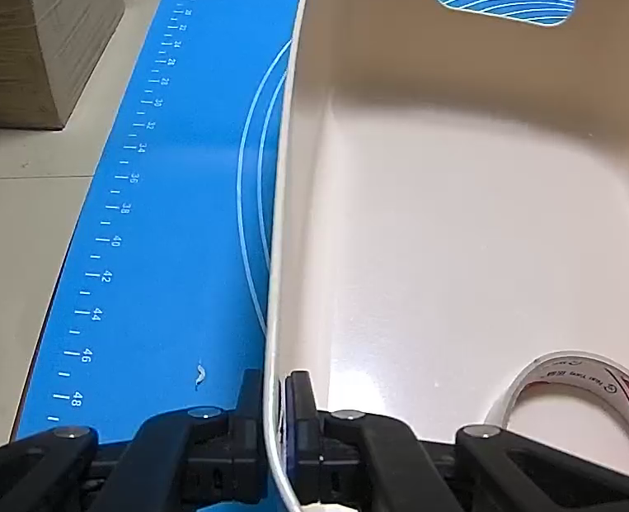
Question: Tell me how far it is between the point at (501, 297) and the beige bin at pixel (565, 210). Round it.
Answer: 0.07 meters

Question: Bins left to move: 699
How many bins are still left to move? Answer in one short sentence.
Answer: There are 699 bins left to move.

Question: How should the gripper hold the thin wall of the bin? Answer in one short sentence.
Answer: Close the jaws firmly on both sides of the wall and keep the bin level when moving it.

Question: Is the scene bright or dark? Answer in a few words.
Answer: Bright, with some soft shadows.

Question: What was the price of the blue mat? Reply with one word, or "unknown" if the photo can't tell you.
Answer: Unknown

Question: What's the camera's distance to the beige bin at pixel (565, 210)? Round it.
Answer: 0.30 meters

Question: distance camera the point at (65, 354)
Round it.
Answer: 0.23 meters

